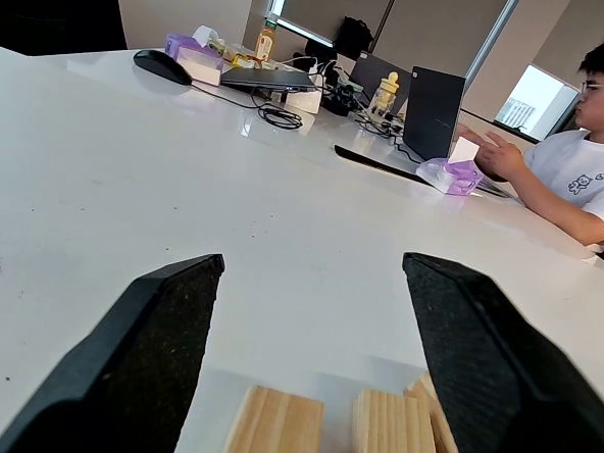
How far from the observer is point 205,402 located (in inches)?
5.28

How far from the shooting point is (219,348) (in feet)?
0.522

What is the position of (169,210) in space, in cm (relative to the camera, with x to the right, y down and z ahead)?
(-10.5, -1.2, 24.7)

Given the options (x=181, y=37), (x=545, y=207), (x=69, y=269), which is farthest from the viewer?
(x=545, y=207)

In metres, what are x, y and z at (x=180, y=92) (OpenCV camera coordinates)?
(-0.214, -0.235, 0.562)

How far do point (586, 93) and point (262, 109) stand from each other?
0.941 meters

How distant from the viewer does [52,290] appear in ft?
0.502

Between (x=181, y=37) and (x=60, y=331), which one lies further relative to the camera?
(x=181, y=37)

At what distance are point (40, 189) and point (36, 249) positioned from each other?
6.4 cm

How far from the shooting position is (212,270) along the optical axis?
0.307ft

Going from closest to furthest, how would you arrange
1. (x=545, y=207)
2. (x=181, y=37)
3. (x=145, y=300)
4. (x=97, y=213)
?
1. (x=145, y=300)
2. (x=97, y=213)
3. (x=181, y=37)
4. (x=545, y=207)

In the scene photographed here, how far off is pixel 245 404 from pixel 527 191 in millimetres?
1065

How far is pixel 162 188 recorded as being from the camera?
0.270 metres

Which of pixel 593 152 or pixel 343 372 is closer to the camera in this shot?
pixel 343 372

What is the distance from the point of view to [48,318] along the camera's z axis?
0.141m

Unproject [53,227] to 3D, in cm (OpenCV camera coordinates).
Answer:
(-14.9, 0.1, 18.8)

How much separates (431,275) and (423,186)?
0.646 metres

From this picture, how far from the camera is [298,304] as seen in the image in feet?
0.686

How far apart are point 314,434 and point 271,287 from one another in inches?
4.14

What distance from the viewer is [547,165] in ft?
3.485

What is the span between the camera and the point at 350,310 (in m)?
0.224

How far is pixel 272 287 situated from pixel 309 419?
3.93 inches
